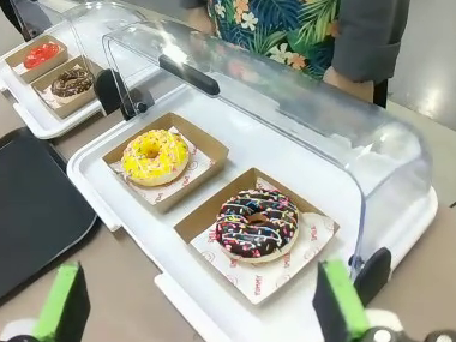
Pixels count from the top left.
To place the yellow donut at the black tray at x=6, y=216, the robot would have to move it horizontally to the left in the image.
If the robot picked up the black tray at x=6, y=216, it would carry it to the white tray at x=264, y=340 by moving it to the right in the frame.
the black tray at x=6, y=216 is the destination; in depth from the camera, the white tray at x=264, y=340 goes farther
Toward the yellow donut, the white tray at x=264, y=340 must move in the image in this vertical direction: up.
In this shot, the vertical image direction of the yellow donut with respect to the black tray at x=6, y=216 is up.
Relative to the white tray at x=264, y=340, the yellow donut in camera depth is farther.
